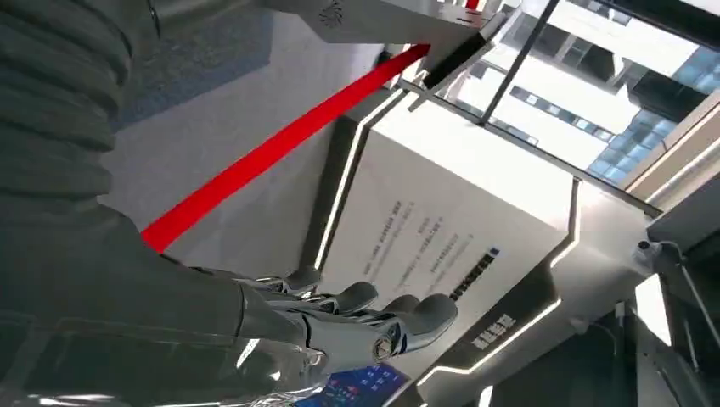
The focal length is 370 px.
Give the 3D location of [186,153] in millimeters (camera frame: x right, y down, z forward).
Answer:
(-826, -252, 1733)

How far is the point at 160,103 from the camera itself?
1444 mm

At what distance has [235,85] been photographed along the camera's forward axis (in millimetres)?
1796

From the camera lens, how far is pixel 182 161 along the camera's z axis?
1.74 meters

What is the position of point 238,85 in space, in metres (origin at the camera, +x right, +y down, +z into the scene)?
(-0.607, -0.601, 1.814)

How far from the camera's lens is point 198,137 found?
1.75 meters

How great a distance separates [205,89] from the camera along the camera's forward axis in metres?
1.63

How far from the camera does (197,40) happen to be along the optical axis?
4.733ft

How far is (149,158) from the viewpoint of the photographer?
1.55 m

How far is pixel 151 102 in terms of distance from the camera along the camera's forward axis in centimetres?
140.7

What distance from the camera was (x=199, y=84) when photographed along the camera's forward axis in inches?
61.96

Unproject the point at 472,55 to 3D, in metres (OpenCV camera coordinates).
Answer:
(0.329, -0.445, 1.078)
